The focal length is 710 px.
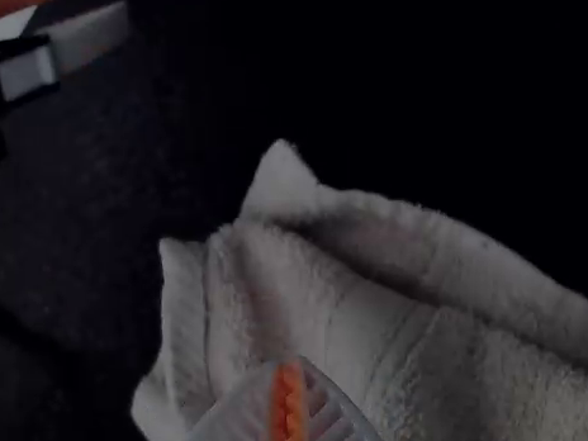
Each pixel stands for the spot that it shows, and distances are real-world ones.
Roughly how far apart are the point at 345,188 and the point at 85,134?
187 mm

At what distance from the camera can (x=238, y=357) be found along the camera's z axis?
23.7 centimetres

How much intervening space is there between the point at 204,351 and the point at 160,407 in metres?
0.03

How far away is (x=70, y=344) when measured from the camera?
329mm

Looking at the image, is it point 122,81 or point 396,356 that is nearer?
point 396,356

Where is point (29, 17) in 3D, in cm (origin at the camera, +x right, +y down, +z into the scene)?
(-20.7, -16.4, 49.6)

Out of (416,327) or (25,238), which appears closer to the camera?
(416,327)

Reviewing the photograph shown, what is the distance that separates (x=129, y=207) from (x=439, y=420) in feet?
0.65

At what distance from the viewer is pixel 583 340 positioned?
17.8 centimetres

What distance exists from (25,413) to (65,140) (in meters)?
0.16

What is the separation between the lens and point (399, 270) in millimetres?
222

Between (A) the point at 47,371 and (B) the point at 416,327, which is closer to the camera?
(B) the point at 416,327

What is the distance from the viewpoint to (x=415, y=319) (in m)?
0.20

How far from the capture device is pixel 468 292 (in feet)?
0.67

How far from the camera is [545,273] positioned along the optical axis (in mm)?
199

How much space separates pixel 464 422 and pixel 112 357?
0.590 ft

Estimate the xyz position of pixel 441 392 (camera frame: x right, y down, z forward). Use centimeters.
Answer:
(4.1, 4.7, 18.7)

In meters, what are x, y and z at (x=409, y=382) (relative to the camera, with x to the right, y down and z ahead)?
(0.033, 0.045, 0.190)

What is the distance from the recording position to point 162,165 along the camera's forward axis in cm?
32.5

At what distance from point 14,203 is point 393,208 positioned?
277 millimetres

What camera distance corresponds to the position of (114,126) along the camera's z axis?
0.36 m
